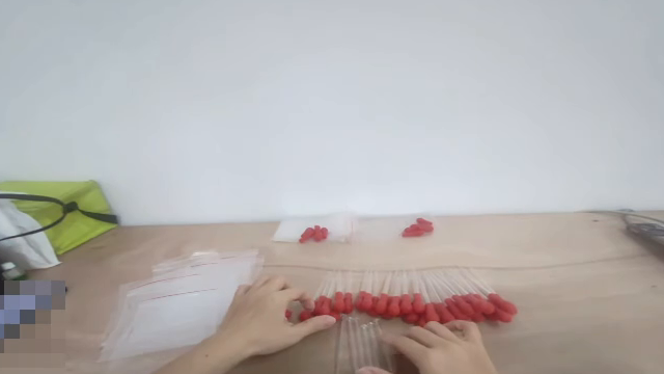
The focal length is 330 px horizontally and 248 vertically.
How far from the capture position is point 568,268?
0.449 meters

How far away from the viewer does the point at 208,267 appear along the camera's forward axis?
1.627 feet

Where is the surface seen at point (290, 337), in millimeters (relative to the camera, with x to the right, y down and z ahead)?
(-40, 195, 302)

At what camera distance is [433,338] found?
10.63 inches

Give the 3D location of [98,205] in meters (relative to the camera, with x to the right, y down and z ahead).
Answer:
(-0.469, 0.052, 0.669)

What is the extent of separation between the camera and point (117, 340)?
0.348 meters

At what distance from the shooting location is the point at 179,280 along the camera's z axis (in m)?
0.465

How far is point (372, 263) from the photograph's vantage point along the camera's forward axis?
19.14 inches

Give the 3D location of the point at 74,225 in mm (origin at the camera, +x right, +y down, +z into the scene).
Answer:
(-488, 100, 628)

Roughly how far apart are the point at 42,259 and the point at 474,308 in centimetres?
65.6

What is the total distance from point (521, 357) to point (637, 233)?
0.433 metres

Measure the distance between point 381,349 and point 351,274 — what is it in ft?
0.513

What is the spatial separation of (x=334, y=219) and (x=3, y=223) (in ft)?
1.716

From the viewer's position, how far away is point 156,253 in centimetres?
55.8

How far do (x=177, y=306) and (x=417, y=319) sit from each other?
297mm

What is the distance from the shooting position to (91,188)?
66.7cm

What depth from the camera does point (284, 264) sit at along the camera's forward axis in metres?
0.499

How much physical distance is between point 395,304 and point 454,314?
6.6 cm
